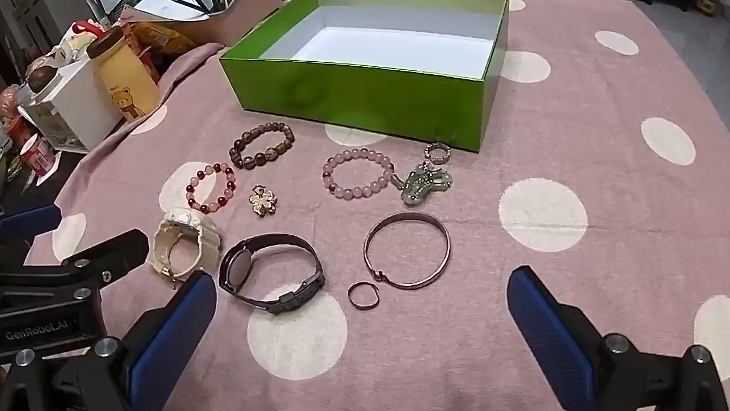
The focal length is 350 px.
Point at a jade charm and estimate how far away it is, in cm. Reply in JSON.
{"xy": [426, 180], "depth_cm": 26.9}
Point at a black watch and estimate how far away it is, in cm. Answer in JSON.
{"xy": [234, 272], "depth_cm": 22.8}
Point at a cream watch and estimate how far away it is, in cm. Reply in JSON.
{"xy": [184, 221], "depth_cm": 24.4}
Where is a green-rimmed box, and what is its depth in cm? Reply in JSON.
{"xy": [385, 34], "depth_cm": 45.0}
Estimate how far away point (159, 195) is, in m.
0.324
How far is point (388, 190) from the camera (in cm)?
28.0
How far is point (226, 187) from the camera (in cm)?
31.4
